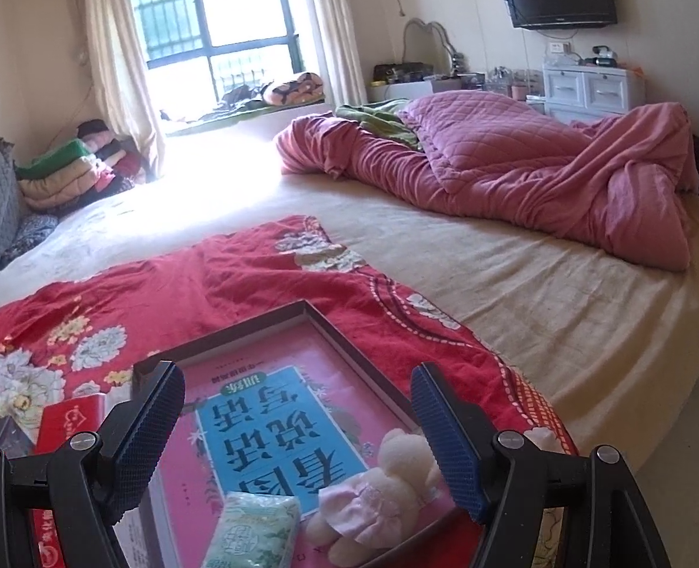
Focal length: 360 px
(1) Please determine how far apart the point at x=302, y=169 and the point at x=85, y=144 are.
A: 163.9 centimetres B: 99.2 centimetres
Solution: A
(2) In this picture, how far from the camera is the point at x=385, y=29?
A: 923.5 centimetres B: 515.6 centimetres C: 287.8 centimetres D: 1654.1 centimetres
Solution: C
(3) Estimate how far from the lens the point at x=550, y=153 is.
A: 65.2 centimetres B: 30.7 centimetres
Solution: A
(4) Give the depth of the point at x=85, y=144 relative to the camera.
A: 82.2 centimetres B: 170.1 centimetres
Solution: B
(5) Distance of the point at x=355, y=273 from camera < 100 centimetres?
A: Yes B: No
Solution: A
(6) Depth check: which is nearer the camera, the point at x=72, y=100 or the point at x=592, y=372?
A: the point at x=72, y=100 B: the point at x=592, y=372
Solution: B
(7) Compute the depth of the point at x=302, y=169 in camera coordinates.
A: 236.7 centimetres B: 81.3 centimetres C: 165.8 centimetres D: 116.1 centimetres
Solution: D
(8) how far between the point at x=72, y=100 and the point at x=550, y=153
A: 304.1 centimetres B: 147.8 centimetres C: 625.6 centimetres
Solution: A
